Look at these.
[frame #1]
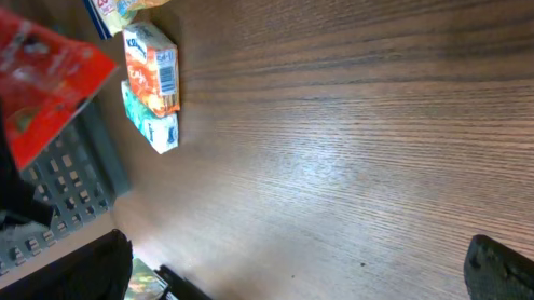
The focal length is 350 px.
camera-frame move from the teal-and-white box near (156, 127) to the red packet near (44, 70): 5.5cm to the left, 4.5cm up and 8.3cm back
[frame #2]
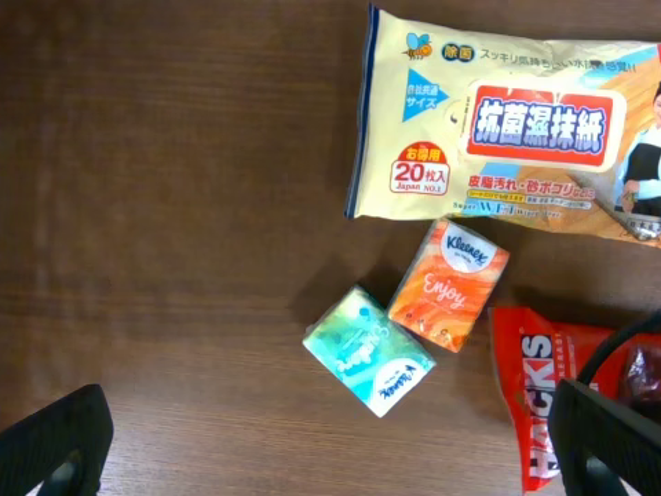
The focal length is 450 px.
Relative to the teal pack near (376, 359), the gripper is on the left.
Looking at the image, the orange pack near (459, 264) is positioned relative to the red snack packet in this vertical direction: up.
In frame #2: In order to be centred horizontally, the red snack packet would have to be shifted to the left.
